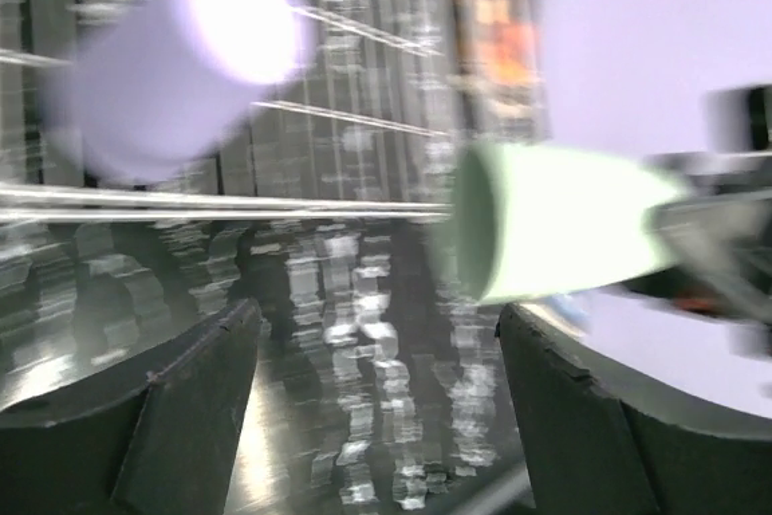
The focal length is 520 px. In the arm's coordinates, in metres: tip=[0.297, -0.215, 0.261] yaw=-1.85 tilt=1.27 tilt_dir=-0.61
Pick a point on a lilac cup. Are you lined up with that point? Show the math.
Lilac cup: pixel (172, 66)
Going straight down, the gripper lands at: (82, 344)
Error right in the picture ≈ -0.033 m (as if seen from straight overhead; perspective puts the point's pixel right of the landing spot)
Error up in the picture ≈ 0.104 m
Picture right, in the arm's axes = (cos(yaw), sin(yaw)) = (cos(-1.85), sin(-1.85)) = (-0.276, -0.961)
Picture up, in the arm's axes = (-sin(yaw), cos(yaw)) = (0.961, -0.276)
Move = error right · picture right + error up · picture up = -0.033 · (-0.276, -0.961) + 0.104 · (0.961, -0.276) = (0.109, 0.003) m
Goal = tip + move = (0.297, -0.215) + (0.109, 0.003) = (0.406, -0.212) m
Length of the move = √(0.109² + 0.003²) = 0.109 m
Lined up (within 0.02 m)? 0.109 ≥ 0.02, so no
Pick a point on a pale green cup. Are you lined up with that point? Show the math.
Pale green cup: pixel (547, 220)
Going straight down, the gripper lands at: (82, 344)
Error right in the picture ≈ 0.087 m
Error up in the picture ≈ 0.046 m
Picture right, in the arm's axes = (cos(yaw), sin(yaw)) = (cos(-1.85), sin(-1.85)) = (-0.276, -0.961)
Picture up, in the arm's axes = (-sin(yaw), cos(yaw)) = (0.961, -0.276)
Move = error right · picture right + error up · picture up = 0.087 · (-0.276, -0.961) + 0.046 · (0.961, -0.276) = (0.020, -0.096) m
Goal = tip + move = (0.297, -0.215) + (0.020, -0.096) = (0.317, -0.311) m
Length of the move = √(0.020² + (-0.096)²) = 0.098 m
Lined up (within 0.02 m)? 0.098 ≥ 0.02, so no
